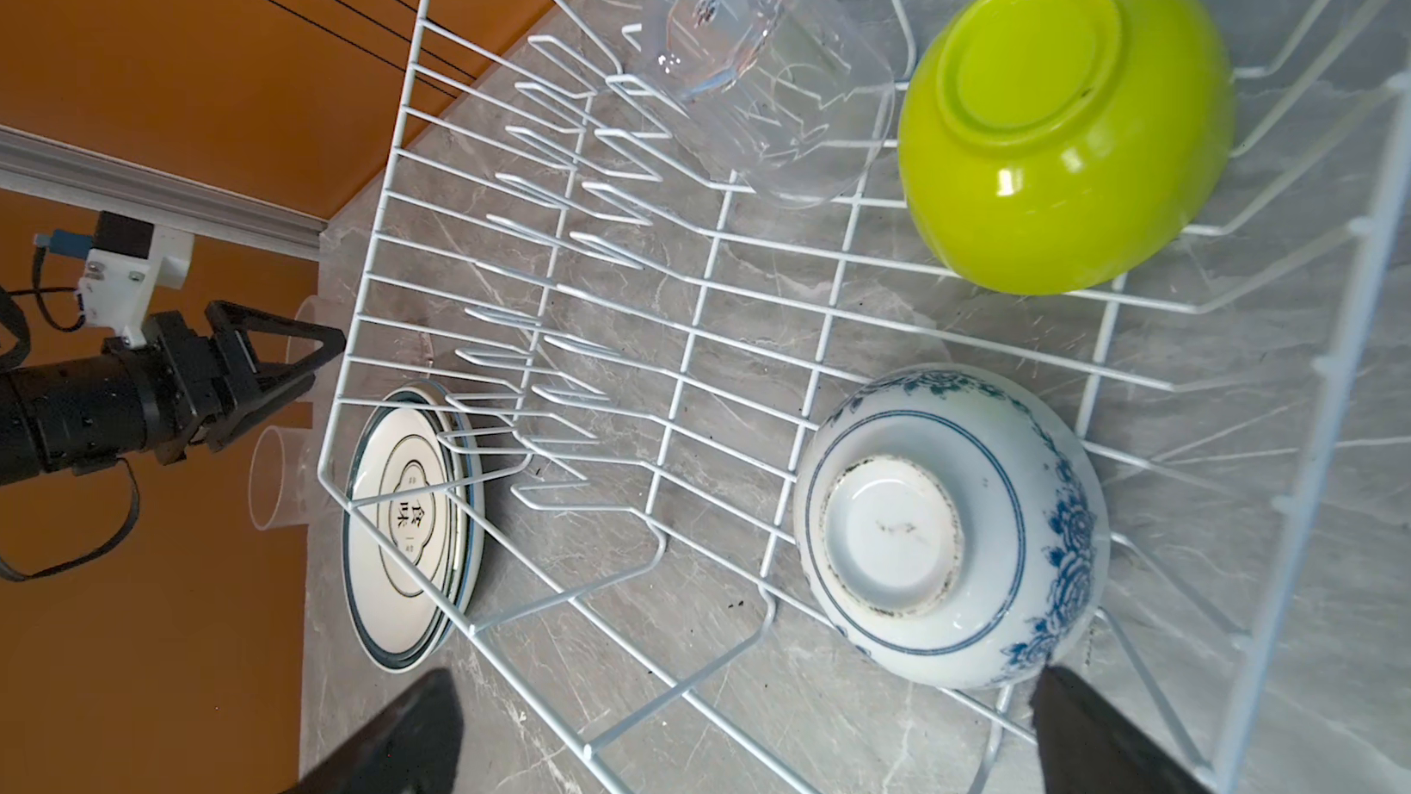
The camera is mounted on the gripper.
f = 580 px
On a centred gripper, which side is a bumper pad against the lime-green bowl located at 1066,127 least needed, left or right?
A. right B. left
Answer: B.
Which side of the image has the patterned bowl located at 951,521 in it, right or left?
A. right B. left
Answer: A.
To slide the patterned bowl located at 951,521 to the nearest side edge of the photo, which way should it move, left or right?
A. left B. right
Answer: B.
